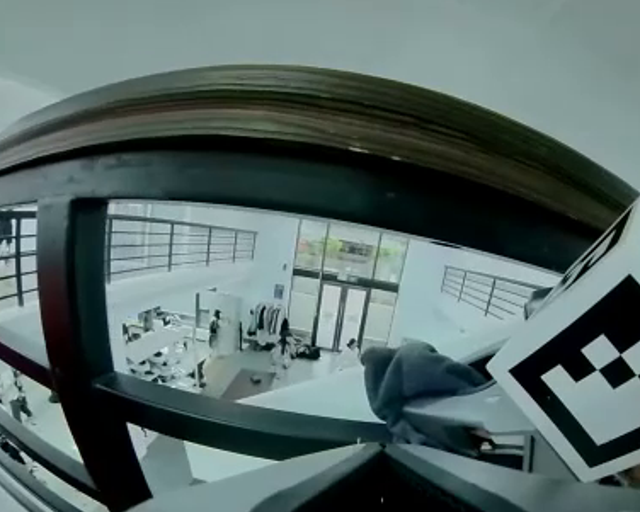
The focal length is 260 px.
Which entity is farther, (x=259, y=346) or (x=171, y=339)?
(x=259, y=346)

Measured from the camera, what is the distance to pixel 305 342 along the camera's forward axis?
797.6cm

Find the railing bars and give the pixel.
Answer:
(91, 349)

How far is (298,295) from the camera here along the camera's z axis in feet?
26.310

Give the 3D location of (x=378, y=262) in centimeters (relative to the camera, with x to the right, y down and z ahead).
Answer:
(177.7, 17.4, 778.3)

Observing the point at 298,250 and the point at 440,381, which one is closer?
the point at 440,381

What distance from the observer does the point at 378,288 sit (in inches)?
306.14

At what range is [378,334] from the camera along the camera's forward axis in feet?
25.502

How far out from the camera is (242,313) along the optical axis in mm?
7955

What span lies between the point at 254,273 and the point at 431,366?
7.924m

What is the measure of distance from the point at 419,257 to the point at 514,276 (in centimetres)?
367.9

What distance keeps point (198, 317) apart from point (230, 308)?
123.5 centimetres

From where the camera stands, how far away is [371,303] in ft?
25.606

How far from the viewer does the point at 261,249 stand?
7.878 m

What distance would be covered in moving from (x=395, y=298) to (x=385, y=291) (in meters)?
0.395

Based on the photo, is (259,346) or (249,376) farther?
(259,346)

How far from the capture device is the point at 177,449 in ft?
11.014

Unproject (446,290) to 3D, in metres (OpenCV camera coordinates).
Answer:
(3.766, 0.915, 7.032)
